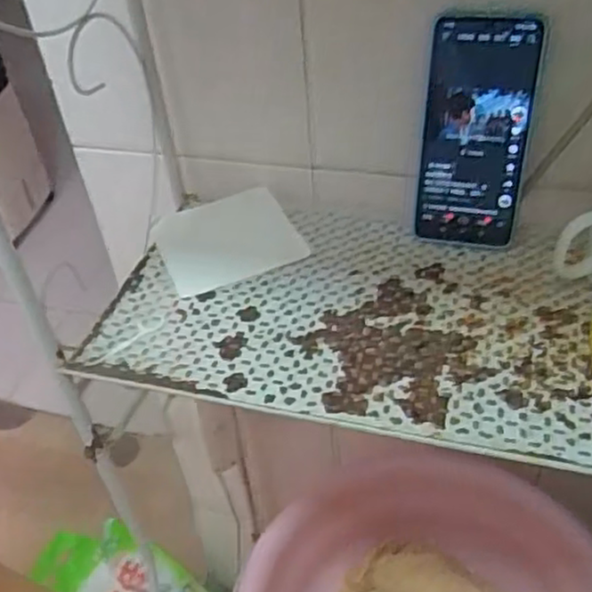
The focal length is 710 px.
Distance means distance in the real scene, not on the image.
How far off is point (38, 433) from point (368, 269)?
4.039 ft

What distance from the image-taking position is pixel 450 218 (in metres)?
0.567

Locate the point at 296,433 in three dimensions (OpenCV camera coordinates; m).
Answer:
(0.000, 0.190, 0.963)

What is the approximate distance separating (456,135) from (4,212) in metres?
1.883

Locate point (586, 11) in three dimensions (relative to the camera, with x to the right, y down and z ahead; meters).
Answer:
(0.191, -0.187, 0.484)

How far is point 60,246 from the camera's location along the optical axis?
2.269m

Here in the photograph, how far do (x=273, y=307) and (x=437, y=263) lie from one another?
13.3cm

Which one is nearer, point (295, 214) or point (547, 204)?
point (547, 204)

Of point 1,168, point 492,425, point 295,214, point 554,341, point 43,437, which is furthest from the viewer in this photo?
point 1,168

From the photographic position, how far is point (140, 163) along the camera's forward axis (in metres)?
0.700

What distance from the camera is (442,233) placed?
1.876 feet

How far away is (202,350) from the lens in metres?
0.520

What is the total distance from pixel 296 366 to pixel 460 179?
19.6 centimetres

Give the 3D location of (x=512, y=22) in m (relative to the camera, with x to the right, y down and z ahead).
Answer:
(0.146, -0.184, 0.495)

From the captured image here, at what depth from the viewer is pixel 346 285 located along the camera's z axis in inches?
21.87

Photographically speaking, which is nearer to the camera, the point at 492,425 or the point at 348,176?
the point at 492,425

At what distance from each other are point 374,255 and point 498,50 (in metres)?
0.174

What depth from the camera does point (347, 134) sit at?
60.4cm

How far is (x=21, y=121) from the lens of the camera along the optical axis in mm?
1983

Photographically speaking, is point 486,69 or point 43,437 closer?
point 486,69

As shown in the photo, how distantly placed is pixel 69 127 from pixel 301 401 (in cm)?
39.6

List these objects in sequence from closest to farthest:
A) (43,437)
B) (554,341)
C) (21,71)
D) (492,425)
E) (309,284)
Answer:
(492,425) → (554,341) → (309,284) → (43,437) → (21,71)

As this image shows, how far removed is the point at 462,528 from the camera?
0.751m
